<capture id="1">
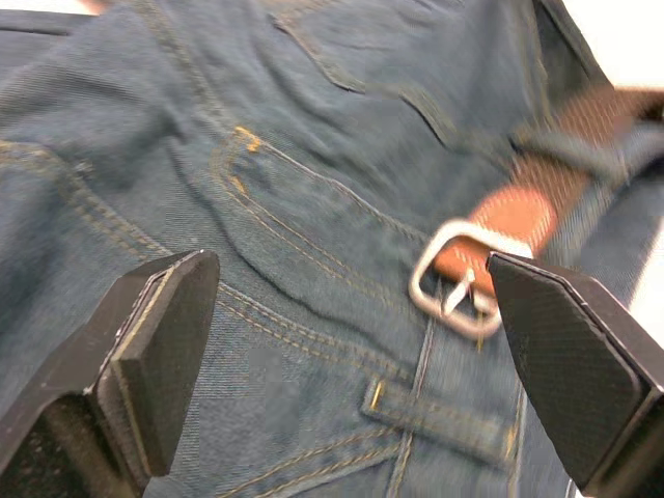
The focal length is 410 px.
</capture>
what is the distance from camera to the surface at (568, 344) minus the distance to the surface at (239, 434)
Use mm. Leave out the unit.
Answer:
-83
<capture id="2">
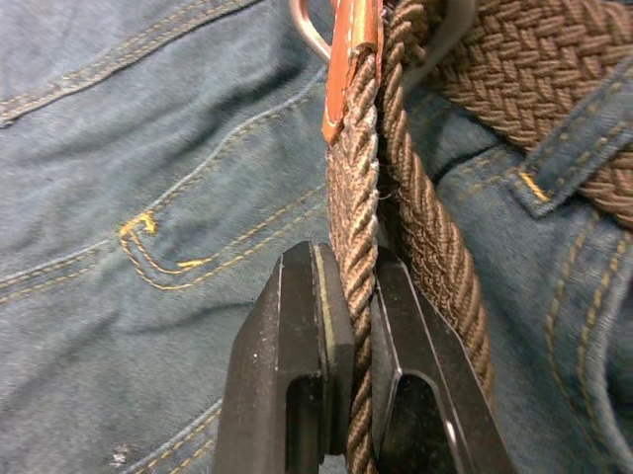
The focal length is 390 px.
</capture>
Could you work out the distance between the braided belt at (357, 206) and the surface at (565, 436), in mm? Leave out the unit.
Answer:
83
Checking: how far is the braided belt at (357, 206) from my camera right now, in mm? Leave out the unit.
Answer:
72
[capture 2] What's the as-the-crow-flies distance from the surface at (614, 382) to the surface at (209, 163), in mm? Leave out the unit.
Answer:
150
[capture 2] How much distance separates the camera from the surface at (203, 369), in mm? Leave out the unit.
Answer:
141
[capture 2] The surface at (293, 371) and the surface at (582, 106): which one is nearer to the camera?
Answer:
surface at (293, 371)
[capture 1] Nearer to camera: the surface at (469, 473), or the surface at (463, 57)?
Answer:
surface at (469, 473)
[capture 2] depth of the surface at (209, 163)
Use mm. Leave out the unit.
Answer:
163
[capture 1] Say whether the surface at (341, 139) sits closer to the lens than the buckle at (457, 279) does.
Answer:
no
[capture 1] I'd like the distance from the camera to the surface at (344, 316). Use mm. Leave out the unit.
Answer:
185
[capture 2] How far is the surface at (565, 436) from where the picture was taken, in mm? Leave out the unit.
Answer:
97
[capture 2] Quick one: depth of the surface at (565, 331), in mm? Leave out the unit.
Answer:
93
